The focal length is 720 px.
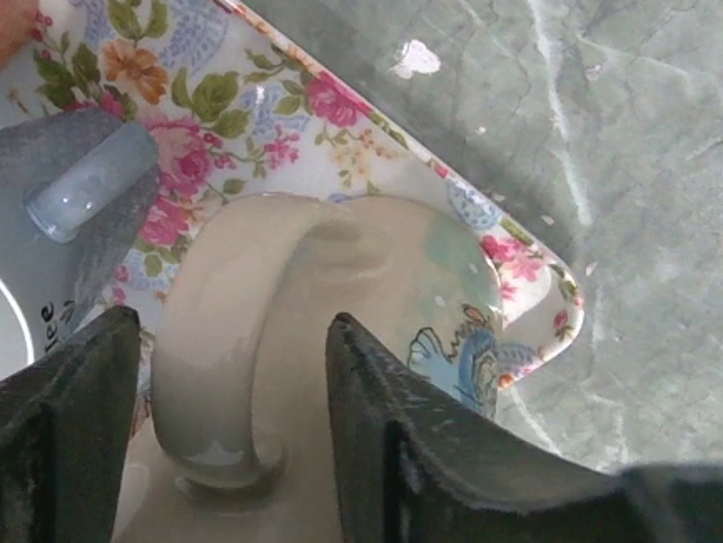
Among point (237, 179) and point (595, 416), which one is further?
point (595, 416)

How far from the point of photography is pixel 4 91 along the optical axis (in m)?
0.25

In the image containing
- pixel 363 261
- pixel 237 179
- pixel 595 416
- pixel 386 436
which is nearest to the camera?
pixel 386 436

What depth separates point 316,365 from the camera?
150 millimetres

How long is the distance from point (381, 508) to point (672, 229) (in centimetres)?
16.4

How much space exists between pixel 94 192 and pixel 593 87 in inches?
5.22

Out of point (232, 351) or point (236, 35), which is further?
point (236, 35)

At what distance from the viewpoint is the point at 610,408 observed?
0.26 meters

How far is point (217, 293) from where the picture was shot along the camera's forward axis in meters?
0.13

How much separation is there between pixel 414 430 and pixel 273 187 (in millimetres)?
166

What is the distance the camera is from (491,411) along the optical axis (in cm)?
19.8

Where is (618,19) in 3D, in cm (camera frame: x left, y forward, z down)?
(-6.3, 18.6, -6.3)

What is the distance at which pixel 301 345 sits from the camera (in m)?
0.15

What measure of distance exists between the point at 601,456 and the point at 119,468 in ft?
0.67

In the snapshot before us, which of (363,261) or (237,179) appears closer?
(363,261)

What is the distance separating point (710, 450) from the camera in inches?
10.20

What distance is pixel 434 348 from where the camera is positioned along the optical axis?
178 mm

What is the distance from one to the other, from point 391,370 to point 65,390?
0.153 feet

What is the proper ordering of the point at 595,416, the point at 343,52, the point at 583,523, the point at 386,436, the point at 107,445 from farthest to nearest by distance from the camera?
the point at 595,416, the point at 343,52, the point at 107,445, the point at 386,436, the point at 583,523

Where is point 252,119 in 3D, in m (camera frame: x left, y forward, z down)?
(0.035, 0.226, -0.049)

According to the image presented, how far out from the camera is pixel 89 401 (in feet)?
0.33

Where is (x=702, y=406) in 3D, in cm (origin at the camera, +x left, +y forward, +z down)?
(-10.7, 24.9, 4.3)

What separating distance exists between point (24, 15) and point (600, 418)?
0.771 ft
